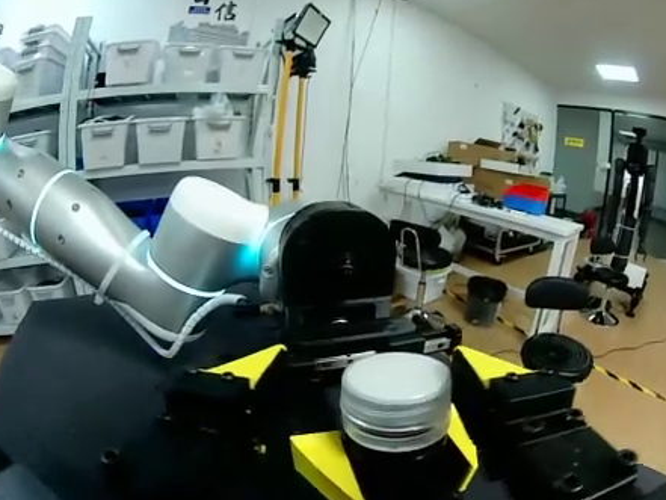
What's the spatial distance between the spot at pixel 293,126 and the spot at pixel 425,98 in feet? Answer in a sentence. The spot at pixel 293,126 and the spot at pixel 425,98 sit about 4.6 feet from each other.
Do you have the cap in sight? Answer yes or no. yes
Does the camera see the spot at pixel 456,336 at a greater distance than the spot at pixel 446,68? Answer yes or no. no
